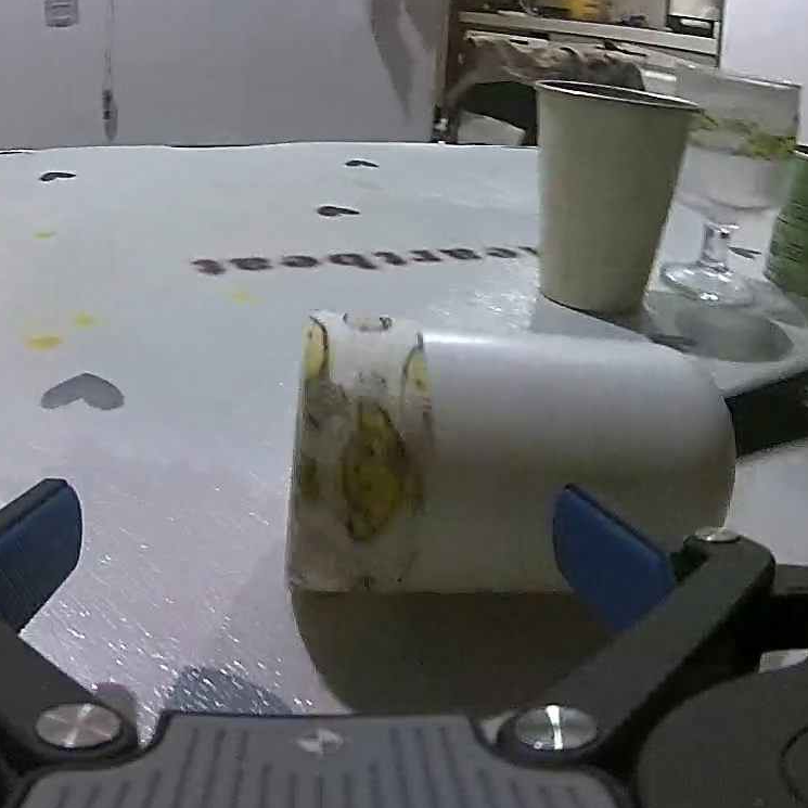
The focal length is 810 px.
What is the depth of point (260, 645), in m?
0.17
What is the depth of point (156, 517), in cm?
21.2
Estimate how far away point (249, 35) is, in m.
1.32
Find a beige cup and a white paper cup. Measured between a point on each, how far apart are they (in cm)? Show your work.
Beige cup: at (611, 144), depth ≈ 34.8 cm
White paper cup: at (436, 443), depth ≈ 15.9 cm
Offset in the image plane ≈ 14.9 cm
Depth offset = 34.8 - 15.9 = 18.9 cm
Distance = sqrt(offset in the image plane^2 + depth offset^2) = sqrt(14.9^2 + 18.9^2) = 24.1 cm
